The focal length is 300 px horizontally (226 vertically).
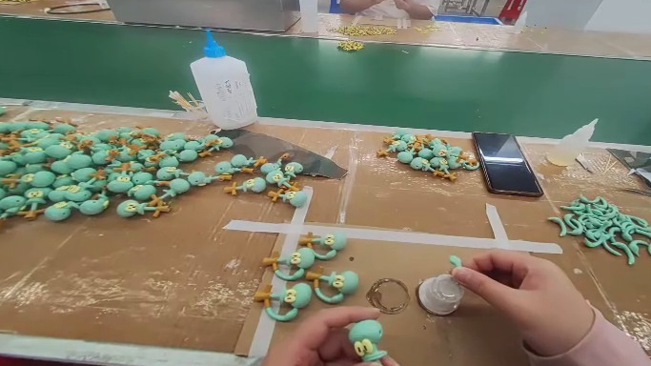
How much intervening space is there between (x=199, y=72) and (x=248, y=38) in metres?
0.93

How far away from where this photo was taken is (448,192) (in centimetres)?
43.3

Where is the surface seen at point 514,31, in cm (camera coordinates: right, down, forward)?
(76.7, -80.5, 99.9)

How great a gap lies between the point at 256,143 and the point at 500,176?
0.40 m

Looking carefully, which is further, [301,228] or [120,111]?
[120,111]

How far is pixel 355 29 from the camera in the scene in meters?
0.96

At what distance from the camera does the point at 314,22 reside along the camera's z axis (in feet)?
3.08

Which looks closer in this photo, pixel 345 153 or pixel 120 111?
pixel 345 153

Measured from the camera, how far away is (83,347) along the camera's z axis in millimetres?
342

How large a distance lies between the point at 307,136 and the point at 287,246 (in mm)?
243

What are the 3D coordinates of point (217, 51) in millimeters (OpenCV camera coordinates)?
(-163, -260, 431)

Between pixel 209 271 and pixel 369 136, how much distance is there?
330 millimetres

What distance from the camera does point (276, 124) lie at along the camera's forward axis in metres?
0.55

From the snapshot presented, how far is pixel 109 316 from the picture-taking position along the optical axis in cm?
35.4

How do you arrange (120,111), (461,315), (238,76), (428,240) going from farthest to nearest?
(120,111)
(238,76)
(428,240)
(461,315)

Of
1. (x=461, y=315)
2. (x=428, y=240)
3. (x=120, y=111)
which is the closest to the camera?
(x=461, y=315)

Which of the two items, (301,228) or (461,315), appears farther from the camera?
(301,228)

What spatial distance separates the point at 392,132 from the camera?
511mm

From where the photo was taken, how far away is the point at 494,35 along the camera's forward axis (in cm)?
99.6

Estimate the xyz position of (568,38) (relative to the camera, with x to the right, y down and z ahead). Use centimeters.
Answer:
(96.1, -74.4, 95.2)

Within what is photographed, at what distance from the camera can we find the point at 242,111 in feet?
1.68

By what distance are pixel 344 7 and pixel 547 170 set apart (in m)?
1.41

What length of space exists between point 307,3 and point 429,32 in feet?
1.56
